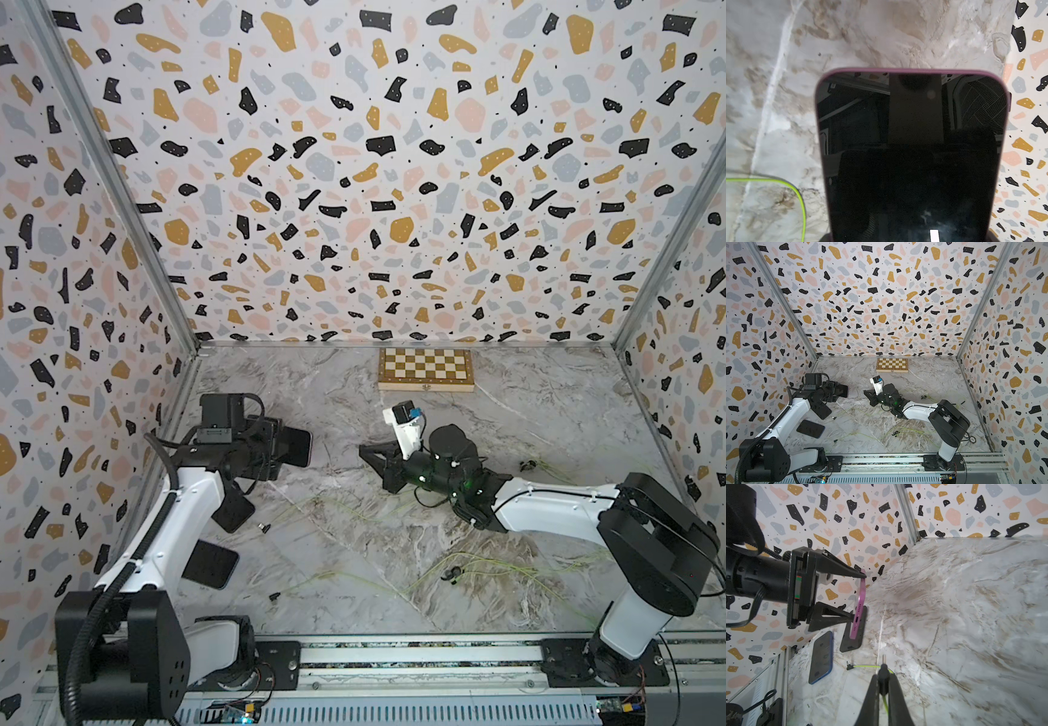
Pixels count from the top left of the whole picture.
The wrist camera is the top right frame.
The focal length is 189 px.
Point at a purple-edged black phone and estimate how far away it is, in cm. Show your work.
Pixel: (911, 150)
Opposite edges: (824, 182), (996, 182)
Apparent span = 996 - 824 = 172 px
True span ≈ 7.1 cm
Distance from the camera = focal length × true span / apparent span = 189 × 7.1 / 172 = 7.8 cm
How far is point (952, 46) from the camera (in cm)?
27.4
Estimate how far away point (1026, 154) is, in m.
0.54
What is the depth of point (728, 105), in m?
0.14
